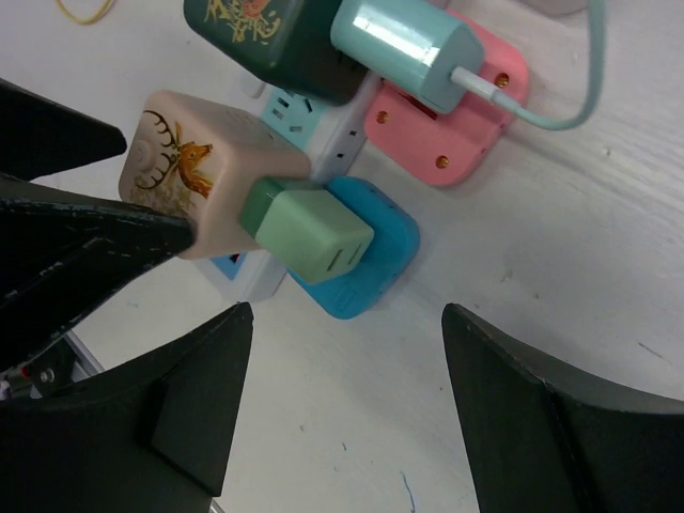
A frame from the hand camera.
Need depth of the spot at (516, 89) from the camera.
16.6 centimetres.
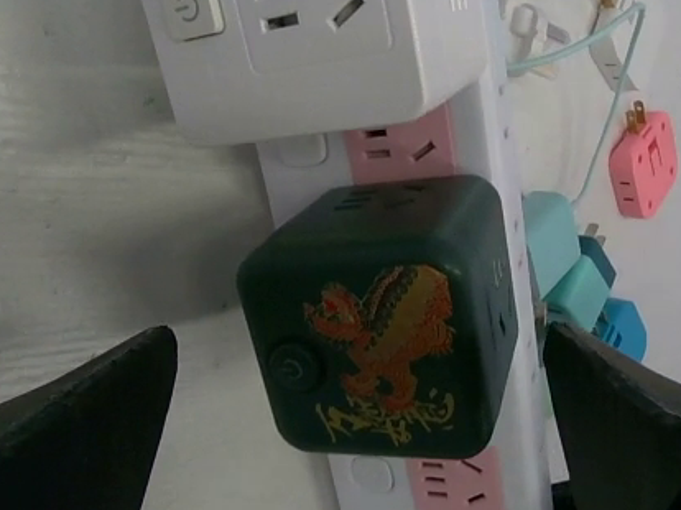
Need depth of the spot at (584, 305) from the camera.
33.7 centimetres.
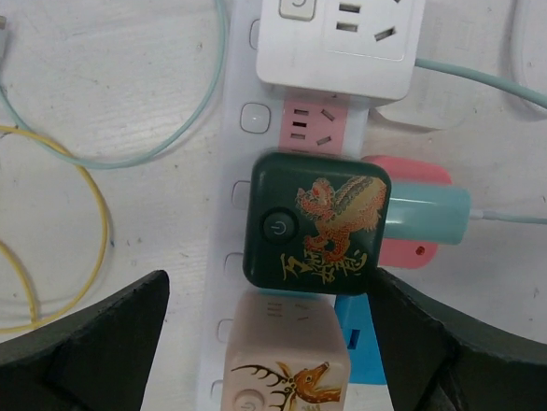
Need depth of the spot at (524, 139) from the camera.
22.0 centimetres.
